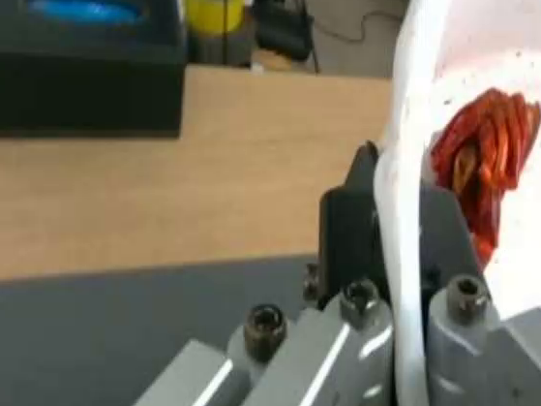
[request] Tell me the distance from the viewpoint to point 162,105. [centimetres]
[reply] 56.1 cm
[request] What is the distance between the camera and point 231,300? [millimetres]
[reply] 494 mm
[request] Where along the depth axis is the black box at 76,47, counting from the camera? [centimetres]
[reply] 51.6 cm
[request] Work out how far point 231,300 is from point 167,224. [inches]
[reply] 3.9 in
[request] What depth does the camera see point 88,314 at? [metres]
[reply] 0.459 m
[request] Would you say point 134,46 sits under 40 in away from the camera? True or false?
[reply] True
